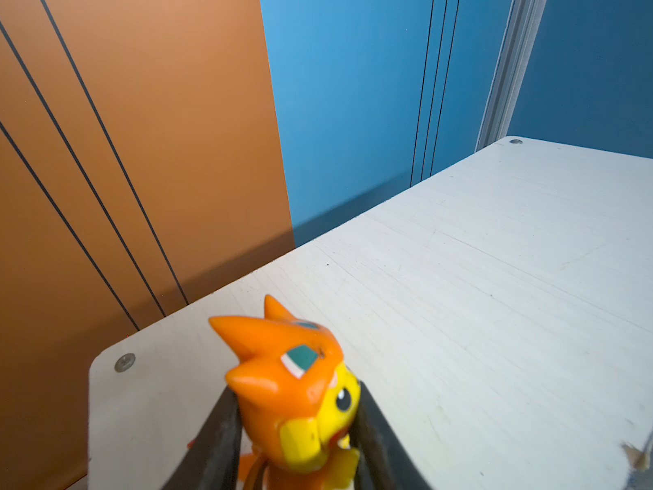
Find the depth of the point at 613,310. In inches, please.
approx. 7.0 inches
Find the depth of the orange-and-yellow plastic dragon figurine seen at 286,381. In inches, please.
approx. 2.8 inches
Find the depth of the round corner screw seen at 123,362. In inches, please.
approx. 6.2 inches
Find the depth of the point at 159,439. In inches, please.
approx. 5.0 inches
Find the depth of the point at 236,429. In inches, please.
approx. 2.9 inches
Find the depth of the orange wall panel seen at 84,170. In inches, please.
approx. 10.2 inches
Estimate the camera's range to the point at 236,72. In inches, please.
approx. 12.4 inches
